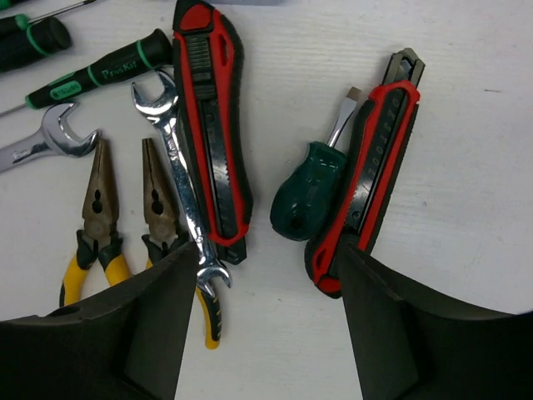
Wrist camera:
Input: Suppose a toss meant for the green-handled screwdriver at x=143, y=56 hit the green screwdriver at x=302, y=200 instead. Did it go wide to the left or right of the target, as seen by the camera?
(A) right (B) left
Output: (A)
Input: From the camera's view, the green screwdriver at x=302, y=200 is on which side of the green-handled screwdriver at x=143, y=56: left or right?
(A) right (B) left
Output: (A)
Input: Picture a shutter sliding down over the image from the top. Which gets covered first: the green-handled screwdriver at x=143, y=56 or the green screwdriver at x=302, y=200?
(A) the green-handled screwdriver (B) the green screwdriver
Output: (A)
